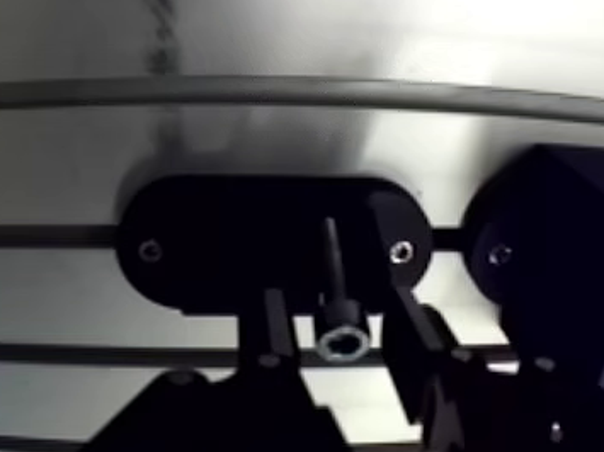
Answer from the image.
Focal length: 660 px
1. Compute the depth of the black oval holder at [203, 238] in camera coordinates. Measure in centimetres. Reply in plain English.
Somewhere near 20.6 cm.
2. If you measured straight from the point at [43, 82] to the bolt at [334, 271] with a ruler, what would you get (centimetres)? Reply in plain English.
It comes to 11.0 cm.
3. Give me the range from the camera to the point at [536, 73]. Measure in centimetres. Reply in plain English.
It's about 20.5 cm away.
4. dist the black oval holder at [203, 238] to the point at [455, 140] (centimetres)? Reply in plain English.
About 8.9 cm apart.
5. Please tell me the depth of the point at [43, 82] as seen from the camera. Measure in centimetres. Reply in plain English.
Close to 19.6 cm.
